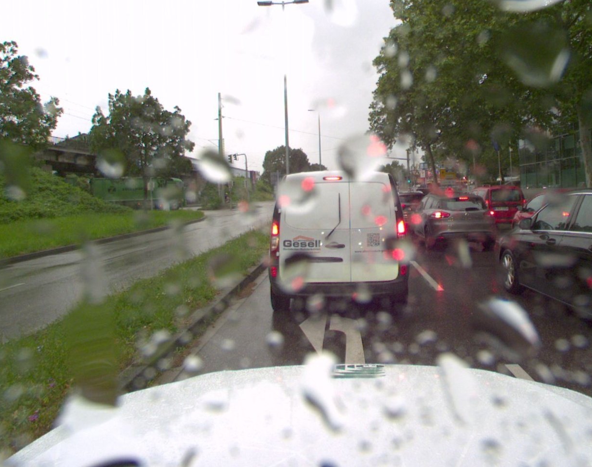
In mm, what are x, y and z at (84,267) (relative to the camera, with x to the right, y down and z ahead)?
(-5155, 766, 12336)

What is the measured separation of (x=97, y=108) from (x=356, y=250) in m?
31.3

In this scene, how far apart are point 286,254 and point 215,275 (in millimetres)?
2285

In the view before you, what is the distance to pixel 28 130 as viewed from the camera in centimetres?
1840

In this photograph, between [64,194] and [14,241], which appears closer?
[14,241]

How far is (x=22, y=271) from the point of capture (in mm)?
15580

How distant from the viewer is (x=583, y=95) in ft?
49.2

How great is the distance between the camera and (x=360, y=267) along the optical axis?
18.2 ft

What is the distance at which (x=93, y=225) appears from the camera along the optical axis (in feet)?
78.9

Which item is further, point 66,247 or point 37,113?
point 37,113

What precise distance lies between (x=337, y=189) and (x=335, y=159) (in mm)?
356

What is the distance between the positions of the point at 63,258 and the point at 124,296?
12.7m

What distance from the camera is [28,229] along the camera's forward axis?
73.3 ft

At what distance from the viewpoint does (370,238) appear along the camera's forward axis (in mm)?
5550

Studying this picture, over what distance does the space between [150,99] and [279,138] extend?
2864 cm

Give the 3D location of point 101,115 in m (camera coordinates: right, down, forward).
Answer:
(-12.88, -7.97, 32.31)

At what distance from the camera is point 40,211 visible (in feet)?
86.6

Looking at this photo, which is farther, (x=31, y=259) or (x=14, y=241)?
(x=14, y=241)

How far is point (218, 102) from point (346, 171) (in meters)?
50.1

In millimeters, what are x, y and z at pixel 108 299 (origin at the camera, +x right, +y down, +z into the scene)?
(-2546, 872, 6915)

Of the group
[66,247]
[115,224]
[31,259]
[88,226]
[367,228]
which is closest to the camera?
[367,228]

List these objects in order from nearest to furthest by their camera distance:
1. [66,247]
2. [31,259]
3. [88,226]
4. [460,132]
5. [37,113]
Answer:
[31,259]
[66,247]
[37,113]
[88,226]
[460,132]

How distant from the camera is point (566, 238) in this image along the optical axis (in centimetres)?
499
